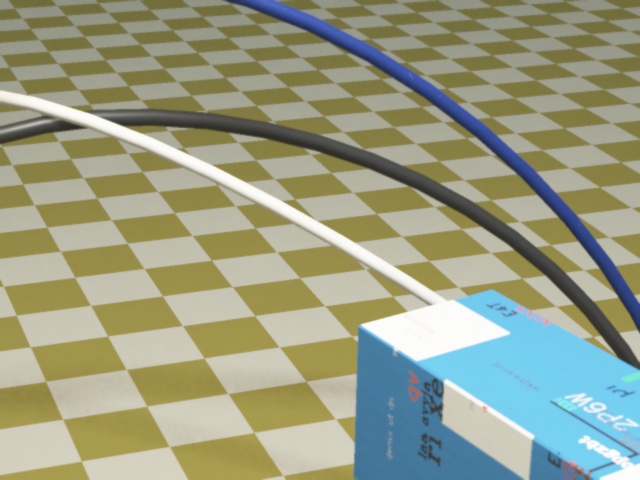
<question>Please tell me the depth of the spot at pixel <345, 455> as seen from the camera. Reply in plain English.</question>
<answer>Looks like 33.7 inches.</answer>
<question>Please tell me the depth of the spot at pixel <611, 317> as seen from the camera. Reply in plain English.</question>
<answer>Looks like 40.6 inches.</answer>
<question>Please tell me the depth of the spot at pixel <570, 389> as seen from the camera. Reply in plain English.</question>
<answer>Looks like 20.3 inches.</answer>
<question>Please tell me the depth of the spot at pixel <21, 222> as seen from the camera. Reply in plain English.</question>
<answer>Looks like 46.2 inches.</answer>
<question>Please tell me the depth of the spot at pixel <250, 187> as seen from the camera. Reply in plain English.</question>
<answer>Looks like 26.0 inches.</answer>
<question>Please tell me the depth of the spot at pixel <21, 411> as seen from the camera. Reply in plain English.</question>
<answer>Looks like 35.3 inches.</answer>
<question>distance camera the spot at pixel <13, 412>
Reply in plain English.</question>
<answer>Roughly 35.2 inches.</answer>
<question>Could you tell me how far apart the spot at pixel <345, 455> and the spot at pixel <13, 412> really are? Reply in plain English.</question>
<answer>Around 7.8 inches.</answer>
